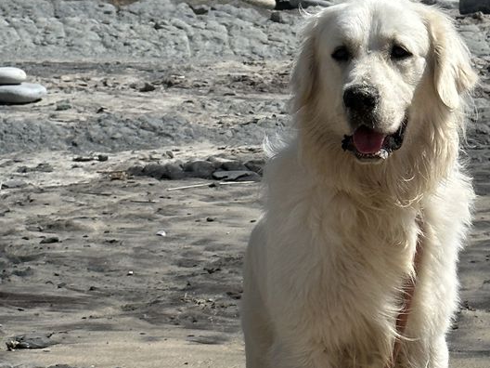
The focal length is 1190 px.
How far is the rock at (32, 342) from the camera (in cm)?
630.1
